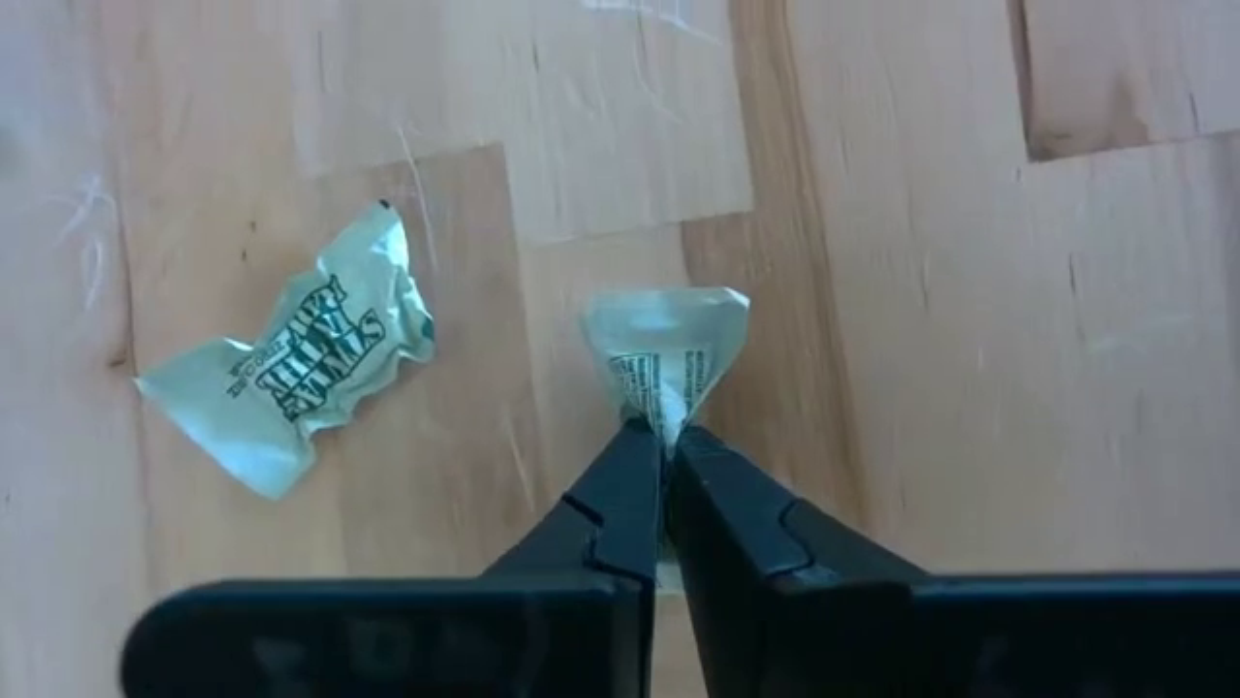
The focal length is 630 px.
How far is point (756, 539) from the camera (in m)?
0.07
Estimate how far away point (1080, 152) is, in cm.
9.8
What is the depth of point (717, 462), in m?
0.09
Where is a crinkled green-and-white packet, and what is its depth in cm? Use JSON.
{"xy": [247, 396], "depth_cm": 11.7}
